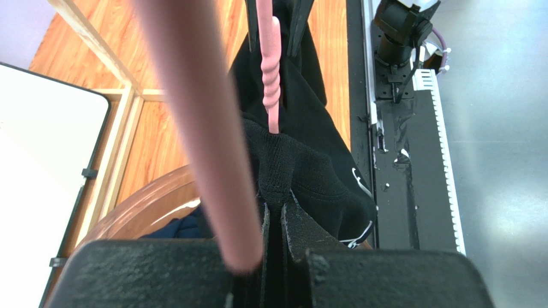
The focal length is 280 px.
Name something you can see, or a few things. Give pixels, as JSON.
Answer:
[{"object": "collar", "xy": [283, 160]}, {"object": "hanger", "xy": [270, 70]}]

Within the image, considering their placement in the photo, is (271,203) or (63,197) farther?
(63,197)

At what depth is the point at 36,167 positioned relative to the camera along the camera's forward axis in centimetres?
44.8

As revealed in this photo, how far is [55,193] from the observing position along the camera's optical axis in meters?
0.451

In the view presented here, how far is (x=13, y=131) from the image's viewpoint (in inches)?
17.56

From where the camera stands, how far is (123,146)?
0.510m

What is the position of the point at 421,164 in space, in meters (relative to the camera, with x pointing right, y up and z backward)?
(0.246, -0.013, -0.473)

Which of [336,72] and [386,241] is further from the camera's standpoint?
[336,72]

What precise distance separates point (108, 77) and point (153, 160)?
237 mm

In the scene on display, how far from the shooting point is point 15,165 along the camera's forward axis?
435mm

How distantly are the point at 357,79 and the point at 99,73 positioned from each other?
549mm

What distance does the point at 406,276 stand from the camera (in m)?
0.032

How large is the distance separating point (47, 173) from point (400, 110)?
2.038 ft

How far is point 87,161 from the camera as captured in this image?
488 millimetres

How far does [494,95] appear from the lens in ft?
1.959

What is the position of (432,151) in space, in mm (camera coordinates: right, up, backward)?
(268, 9, -479)

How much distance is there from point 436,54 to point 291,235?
0.607 metres

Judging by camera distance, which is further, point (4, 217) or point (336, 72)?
point (336, 72)
